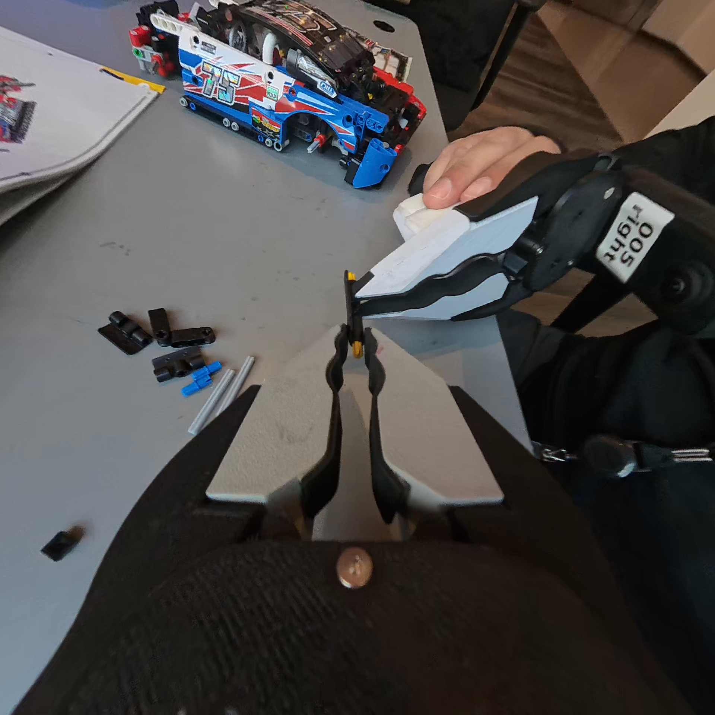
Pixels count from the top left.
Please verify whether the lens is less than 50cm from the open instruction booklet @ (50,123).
Yes.

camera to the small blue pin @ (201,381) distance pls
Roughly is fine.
16cm.

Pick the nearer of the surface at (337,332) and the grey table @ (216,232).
The surface at (337,332).

